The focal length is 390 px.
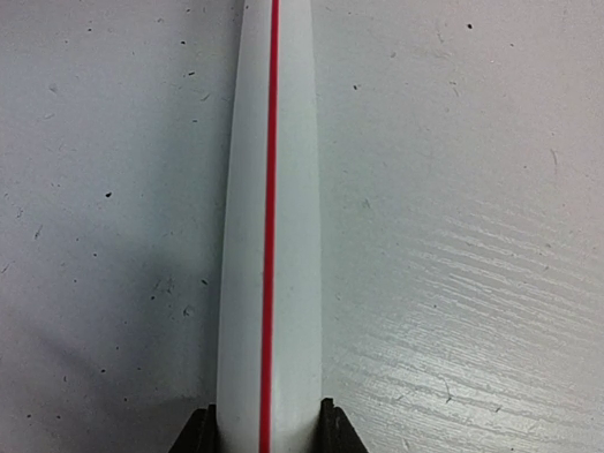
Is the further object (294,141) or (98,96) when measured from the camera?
(98,96)

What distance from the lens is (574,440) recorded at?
0.093m

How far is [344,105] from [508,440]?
0.394ft

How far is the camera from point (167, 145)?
0.408ft

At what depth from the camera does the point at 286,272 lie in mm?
96

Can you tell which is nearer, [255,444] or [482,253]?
[255,444]

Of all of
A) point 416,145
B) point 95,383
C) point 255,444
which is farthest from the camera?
point 416,145

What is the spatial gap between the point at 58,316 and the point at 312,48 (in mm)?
128

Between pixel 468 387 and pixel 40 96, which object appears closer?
pixel 468 387

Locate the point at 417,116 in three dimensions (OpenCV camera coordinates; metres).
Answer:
(0.041, -0.038, 0.129)

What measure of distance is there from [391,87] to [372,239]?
0.190ft

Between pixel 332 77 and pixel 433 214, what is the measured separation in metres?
0.060

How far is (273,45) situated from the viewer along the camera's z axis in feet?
0.397

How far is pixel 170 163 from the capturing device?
0.401ft

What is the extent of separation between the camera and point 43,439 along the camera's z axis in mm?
91

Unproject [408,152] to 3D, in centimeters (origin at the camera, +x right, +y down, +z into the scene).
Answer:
(3.5, -2.4, 12.4)

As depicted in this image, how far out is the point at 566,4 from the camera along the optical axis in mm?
159

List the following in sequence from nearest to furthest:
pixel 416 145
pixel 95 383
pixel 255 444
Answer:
1. pixel 255 444
2. pixel 95 383
3. pixel 416 145

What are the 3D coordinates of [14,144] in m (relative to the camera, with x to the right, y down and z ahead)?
(-0.115, -0.033, 0.126)

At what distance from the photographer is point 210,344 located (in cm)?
10.3

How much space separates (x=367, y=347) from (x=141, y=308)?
0.066 metres

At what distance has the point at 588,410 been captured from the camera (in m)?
0.096

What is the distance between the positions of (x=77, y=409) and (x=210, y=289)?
0.185 feet
